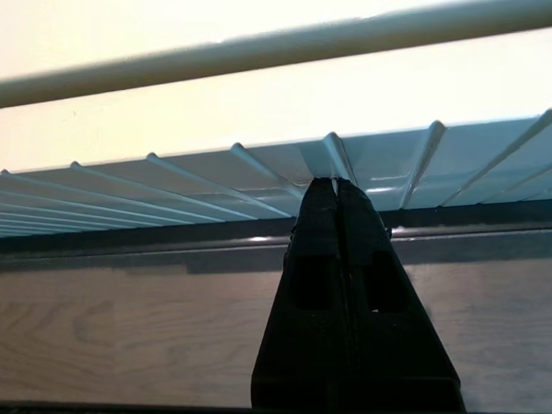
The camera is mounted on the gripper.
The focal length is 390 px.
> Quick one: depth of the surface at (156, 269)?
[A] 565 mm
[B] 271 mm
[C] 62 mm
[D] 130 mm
[A]
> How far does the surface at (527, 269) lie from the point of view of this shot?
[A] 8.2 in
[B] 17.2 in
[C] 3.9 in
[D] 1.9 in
[B]
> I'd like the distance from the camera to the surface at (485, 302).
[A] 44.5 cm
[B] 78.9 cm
[A]
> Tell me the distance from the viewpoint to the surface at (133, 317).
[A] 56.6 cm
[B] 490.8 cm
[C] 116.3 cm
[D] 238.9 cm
[A]
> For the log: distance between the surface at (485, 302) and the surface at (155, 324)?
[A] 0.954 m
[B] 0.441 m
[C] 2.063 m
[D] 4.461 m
[B]
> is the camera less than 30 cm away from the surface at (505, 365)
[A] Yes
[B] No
[B]
